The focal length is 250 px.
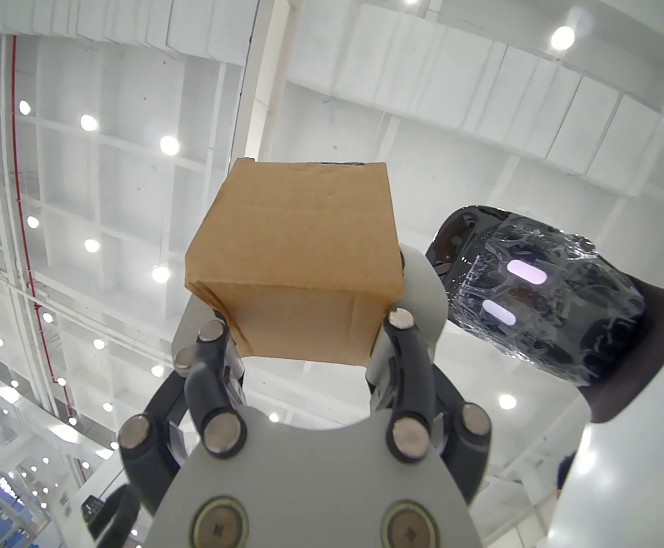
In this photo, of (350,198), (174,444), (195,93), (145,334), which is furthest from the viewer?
(145,334)

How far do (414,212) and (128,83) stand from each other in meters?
4.412

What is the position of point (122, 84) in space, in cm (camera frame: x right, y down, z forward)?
(-290.0, -264.9, 332.8)

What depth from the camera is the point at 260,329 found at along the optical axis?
4.28 inches

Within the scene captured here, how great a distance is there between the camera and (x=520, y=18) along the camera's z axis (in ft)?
8.014

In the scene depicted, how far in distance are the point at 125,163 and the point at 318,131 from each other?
299.0 centimetres

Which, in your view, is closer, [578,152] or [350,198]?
[350,198]

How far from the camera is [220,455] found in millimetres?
56

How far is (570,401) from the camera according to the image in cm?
339.6

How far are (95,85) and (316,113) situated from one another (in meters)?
3.409

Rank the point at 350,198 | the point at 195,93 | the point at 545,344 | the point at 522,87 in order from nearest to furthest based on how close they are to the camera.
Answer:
the point at 350,198 < the point at 545,344 < the point at 522,87 < the point at 195,93

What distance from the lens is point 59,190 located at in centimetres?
399.2

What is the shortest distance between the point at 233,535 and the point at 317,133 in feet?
11.926

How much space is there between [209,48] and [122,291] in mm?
4133

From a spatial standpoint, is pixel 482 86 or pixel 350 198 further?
pixel 482 86

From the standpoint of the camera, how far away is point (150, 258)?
13.379 ft

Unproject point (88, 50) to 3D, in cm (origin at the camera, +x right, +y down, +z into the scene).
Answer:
(-349.7, -324.5, 326.0)

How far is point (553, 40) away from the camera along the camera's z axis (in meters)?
2.450

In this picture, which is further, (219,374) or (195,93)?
(195,93)

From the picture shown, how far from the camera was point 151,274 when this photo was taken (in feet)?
13.674

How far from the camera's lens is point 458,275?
30.0cm

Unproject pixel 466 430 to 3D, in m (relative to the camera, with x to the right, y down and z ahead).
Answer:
(0.039, 0.045, 0.067)

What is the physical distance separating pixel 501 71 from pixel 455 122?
2.378 ft
